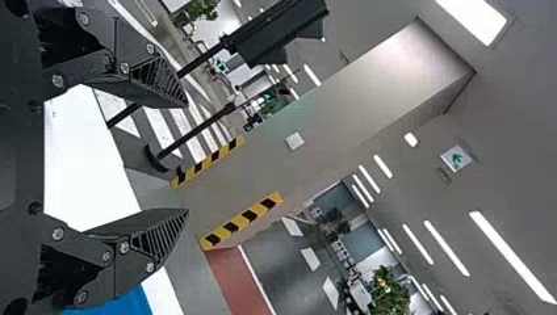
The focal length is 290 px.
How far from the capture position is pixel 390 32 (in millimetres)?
3087

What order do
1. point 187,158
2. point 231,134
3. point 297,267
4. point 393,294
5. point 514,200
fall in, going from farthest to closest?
point 393,294, point 231,134, point 297,267, point 187,158, point 514,200

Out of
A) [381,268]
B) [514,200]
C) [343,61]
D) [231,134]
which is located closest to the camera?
[514,200]

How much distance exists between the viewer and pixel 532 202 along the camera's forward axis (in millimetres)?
2659

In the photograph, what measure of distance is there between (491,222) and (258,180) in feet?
10.312

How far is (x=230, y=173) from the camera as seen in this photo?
2544mm

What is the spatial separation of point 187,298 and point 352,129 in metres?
1.763

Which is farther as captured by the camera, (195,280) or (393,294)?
(393,294)

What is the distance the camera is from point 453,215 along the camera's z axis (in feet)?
15.148

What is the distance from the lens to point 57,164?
0.467 m

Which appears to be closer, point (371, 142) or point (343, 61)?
point (371, 142)

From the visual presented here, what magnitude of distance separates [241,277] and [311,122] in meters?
1.738

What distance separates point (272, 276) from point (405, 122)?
2601mm

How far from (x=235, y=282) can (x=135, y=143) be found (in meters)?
1.602

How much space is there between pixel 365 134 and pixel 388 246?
9.737 meters

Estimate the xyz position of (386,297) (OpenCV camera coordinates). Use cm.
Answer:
(306.9, 417.7, 837.7)

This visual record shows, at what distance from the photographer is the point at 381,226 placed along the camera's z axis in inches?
420.51

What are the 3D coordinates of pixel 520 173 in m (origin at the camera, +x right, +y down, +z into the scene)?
(2.154, 0.161, 2.562)

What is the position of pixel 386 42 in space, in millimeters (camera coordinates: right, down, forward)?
(935, -1025, 2557)

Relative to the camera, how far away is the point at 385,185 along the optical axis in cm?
760.3

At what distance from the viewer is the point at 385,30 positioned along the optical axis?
3.166 metres

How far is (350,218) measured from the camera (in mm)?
10942

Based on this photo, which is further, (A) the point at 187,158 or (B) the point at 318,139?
(A) the point at 187,158
